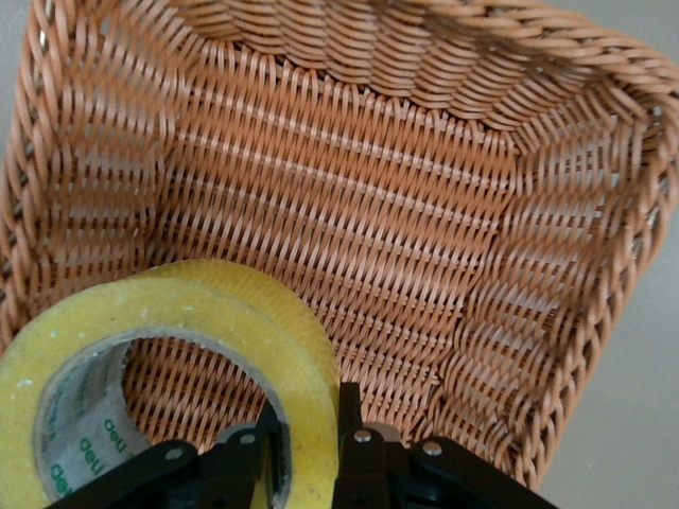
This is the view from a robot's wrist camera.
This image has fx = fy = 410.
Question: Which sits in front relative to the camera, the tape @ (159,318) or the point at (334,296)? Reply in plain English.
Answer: The nearer to the camera, of the tape @ (159,318) and the point at (334,296), is the tape @ (159,318).

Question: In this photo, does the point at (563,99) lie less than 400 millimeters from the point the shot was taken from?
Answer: Yes

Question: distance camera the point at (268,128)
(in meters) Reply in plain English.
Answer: In this image, the depth of the point at (268,128) is roughly 0.198 meters.

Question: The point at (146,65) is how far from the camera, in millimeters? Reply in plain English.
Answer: The point at (146,65) lies at roughly 177 millimeters from the camera.

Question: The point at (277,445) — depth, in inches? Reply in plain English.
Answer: The point at (277,445) appears at a camera distance of 5.0 inches.

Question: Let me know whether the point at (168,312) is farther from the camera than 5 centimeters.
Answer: Yes

